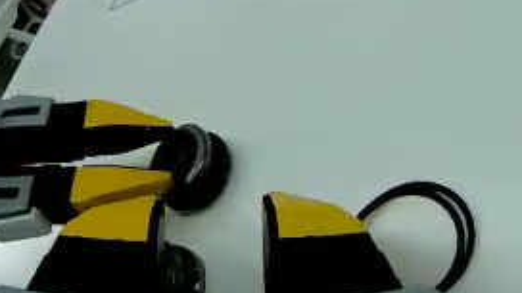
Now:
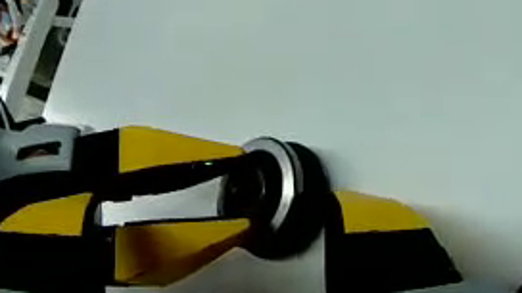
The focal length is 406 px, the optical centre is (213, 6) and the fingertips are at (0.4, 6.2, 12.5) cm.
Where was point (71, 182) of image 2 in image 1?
[47, 135]
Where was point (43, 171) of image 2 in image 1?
[23, 125]
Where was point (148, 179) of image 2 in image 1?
[104, 136]
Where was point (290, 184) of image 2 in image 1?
[202, 157]
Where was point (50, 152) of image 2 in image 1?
[30, 113]
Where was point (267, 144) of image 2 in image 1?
[191, 128]
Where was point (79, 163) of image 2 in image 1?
[53, 121]
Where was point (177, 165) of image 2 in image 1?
[126, 126]
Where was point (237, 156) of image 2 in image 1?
[168, 127]
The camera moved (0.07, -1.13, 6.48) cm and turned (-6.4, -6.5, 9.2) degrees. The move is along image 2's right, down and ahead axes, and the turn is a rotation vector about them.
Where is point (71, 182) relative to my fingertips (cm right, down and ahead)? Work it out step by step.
In image 1: (47, 135)
Lens distortion: large, but it has little effect on this depth
With the camera's turn undone = (47, 135) rotated by (6.4, 6.5, -9.2) degrees = (120, 103)
Disparity in y = 103 - 182 = -79 px
Pixels from centre = 103 - 6 = 97 px
Depth = (focal length * move down - pixels from centre * move ahead) / disparity = (406 * (-1.13) - 97 * 6.48) / (-79) = (-458.78 - 628.56) / (-79) = -1087.34 / (-79) = 13.8 cm
Right of the camera ~ -5.4 cm
Down from the camera ~ 6.7 cm
From the fingertips = (right, down, depth) - fingertips = (-5.4, 6.7, 13.8) - (0.4, 6.2, 12.5) = (-5.8, 0.5, 1.3) cm
Between the fingers? no
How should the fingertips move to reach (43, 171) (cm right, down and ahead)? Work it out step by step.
In image 1: (23, 125)
Lens distortion: large, but it has little effect on this depth
With the camera's turn undone = (23, 125) rotated by (6.4, 6.5, -9.2) degrees = (97, 96)
Disparity in y = 96 - 171 = -75 px
Pixels from centre = 96 - 6 = 90 px
Depth = (focal length * move down - pixels from centre * move ahead) / disparity = (406 * (-1.13) - 90 * 6.48) / (-75) = (-458.78 - 583.2) / (-75) = -1041.98 / (-75) = 13.9 cm
Right of the camera ~ -6.6 cm
Down from the camera ~ 6.4 cm
From the fingertips = (right, down, depth) - fingertips = (-6.6, 6.4, 13.9) - (0.4, 6.2, 12.5) = (-7.0, 0.2, 1.4) cm
Between the fingers? no
